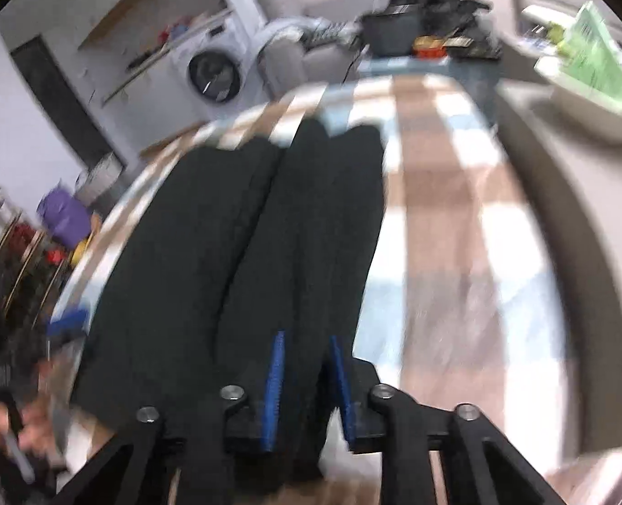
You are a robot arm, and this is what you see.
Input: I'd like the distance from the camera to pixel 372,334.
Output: roughly 17.1 centimeters
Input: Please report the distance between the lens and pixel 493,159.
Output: roughly 23.6 centimeters
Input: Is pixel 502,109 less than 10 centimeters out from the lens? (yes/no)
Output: no
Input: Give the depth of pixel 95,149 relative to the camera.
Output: roughly 252.1 centimeters
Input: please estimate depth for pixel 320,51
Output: roughly 149.3 centimeters
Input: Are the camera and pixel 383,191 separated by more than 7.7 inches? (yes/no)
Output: yes
